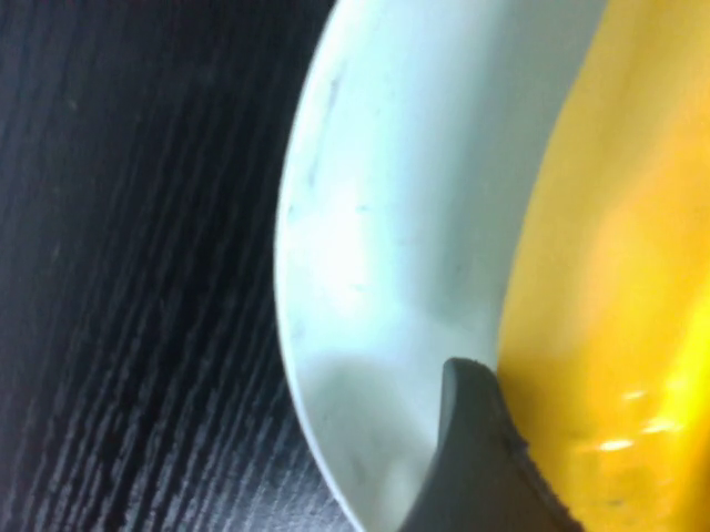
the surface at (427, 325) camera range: 13.6 centimeters
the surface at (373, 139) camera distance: 12.0 centimeters
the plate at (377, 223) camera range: 12.7 centimeters
